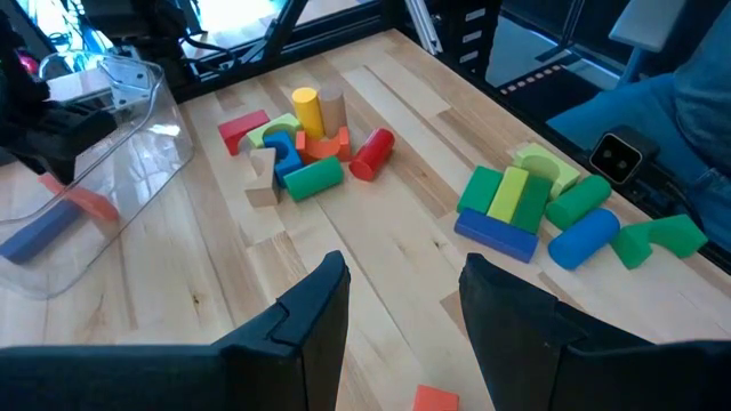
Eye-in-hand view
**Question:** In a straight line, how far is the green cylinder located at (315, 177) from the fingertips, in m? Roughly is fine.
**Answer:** ~0.30m

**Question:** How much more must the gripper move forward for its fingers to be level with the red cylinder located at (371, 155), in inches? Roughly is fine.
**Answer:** ~12in

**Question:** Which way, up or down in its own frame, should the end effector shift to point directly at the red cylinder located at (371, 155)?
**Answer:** Down

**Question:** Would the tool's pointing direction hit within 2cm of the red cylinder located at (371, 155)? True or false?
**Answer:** False

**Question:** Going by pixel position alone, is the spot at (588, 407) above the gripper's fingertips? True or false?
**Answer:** False

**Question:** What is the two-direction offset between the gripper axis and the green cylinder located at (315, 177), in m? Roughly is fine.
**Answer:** Left 0.07m, down 0.05m

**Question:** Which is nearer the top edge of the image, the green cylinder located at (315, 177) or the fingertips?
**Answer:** The green cylinder located at (315, 177)

